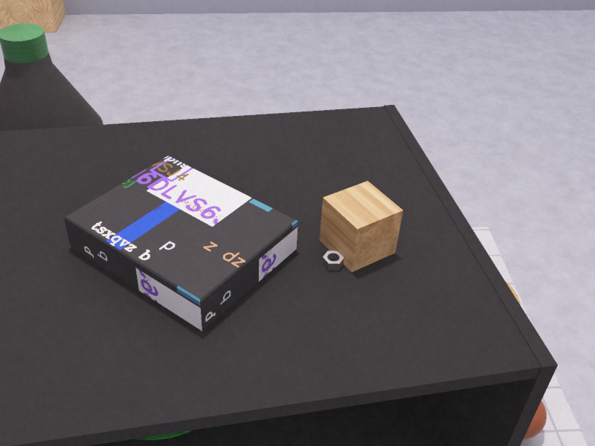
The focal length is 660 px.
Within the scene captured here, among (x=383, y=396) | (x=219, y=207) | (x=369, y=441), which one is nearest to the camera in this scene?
(x=383, y=396)

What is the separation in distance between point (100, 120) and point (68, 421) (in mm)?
300

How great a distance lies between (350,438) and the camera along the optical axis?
0.416 metres

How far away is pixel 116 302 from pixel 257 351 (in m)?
0.074

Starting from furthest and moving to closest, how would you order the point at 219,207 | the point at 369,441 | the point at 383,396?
the point at 369,441 > the point at 219,207 > the point at 383,396

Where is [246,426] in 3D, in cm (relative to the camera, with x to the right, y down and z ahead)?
(-3.2, 12.9, 41.9)

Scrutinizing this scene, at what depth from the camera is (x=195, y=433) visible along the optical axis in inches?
16.29

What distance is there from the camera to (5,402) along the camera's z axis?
272 mm

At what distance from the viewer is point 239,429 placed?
16.44 inches

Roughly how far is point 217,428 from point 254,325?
5.44 inches

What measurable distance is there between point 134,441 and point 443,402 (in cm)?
19.4

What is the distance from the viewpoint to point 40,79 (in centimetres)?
46.4

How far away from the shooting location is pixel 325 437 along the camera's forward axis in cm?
41.6

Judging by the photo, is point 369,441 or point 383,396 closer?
point 383,396

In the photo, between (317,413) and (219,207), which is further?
(317,413)

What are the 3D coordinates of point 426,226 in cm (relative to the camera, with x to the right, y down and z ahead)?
(7.3, 0.2, 37.3)

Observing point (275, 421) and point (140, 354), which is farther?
point (275, 421)

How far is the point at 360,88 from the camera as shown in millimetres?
2794

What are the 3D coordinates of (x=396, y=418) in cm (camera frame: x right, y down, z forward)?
(6.4, 12.7, 42.9)

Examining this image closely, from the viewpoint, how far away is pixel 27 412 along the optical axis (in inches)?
10.57

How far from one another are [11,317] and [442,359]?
0.656 ft

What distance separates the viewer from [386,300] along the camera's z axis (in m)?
0.327

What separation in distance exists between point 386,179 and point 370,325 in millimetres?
121
